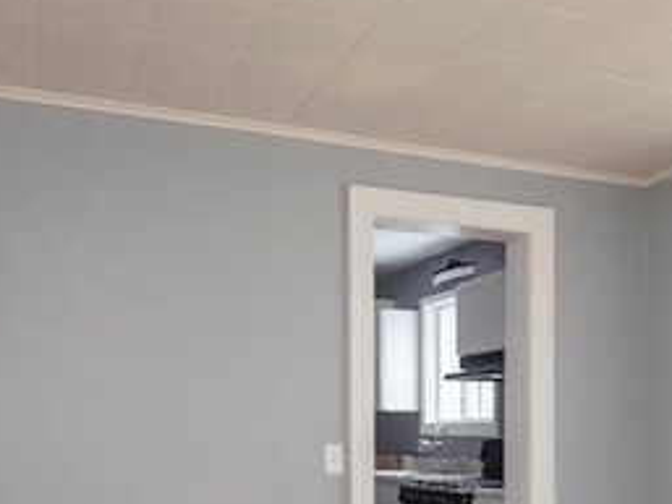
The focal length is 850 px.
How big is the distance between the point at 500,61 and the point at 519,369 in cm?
164

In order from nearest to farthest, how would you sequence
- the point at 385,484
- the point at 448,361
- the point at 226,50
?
the point at 226,50
the point at 385,484
the point at 448,361

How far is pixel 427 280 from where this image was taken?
6974 millimetres

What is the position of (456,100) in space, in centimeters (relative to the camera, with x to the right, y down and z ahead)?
(47, -57, 336)

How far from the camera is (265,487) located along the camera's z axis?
3424 mm

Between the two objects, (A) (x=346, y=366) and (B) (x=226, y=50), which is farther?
(A) (x=346, y=366)

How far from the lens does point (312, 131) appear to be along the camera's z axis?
12.2ft

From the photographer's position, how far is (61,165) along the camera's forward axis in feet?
11.1

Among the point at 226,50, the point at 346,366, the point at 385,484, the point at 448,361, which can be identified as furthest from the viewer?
the point at 448,361

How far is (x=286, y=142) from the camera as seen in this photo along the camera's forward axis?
3.71 m

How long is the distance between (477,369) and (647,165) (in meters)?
1.80

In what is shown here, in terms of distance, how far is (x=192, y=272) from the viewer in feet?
11.4

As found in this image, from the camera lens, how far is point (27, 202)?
331cm

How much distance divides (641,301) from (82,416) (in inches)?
109

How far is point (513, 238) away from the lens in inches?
163

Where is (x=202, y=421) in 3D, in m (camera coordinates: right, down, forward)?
(-0.54, 0.69, 3.39)

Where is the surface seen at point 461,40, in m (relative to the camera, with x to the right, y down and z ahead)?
(0.41, -0.67, 2.86)

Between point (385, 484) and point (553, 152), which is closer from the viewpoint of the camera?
point (553, 152)

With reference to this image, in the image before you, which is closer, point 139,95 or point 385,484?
point 139,95

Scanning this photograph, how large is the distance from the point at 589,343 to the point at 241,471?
1.86m

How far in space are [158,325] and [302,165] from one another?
3.03ft

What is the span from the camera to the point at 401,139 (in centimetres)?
383

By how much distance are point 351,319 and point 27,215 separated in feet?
4.42
